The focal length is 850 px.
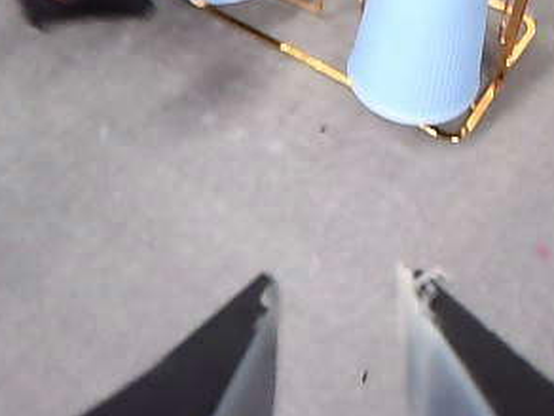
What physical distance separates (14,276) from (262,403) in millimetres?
413

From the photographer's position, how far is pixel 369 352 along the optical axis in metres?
0.478

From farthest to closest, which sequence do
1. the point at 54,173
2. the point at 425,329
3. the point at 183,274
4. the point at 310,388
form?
the point at 54,173 → the point at 183,274 → the point at 310,388 → the point at 425,329

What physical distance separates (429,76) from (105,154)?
0.207 metres

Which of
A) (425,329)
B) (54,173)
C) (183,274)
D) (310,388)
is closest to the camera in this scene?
(425,329)

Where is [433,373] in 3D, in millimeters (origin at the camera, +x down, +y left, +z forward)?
(21, -20, 110)

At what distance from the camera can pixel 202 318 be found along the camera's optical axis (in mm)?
489

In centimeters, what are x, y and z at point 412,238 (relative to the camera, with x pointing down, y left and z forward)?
(1.8, -8.1, 51.0)

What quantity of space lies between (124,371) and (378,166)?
0.192 m

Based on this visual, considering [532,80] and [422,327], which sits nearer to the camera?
[422,327]

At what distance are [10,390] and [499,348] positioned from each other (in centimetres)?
41.1

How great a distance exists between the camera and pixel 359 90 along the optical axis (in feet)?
1.664

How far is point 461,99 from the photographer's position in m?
0.500

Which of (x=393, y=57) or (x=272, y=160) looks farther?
(x=272, y=160)

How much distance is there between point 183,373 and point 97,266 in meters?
0.416

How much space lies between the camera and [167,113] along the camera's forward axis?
1.820ft

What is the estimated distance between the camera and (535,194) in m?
0.523

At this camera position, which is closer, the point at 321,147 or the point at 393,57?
the point at 393,57

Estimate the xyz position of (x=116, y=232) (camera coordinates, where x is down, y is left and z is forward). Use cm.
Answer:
(1.4, 9.3, 51.4)

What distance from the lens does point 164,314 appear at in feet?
1.610

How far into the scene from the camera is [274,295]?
0.125 metres

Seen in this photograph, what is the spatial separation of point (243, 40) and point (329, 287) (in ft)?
0.625

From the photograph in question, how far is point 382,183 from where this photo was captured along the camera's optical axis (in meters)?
0.529
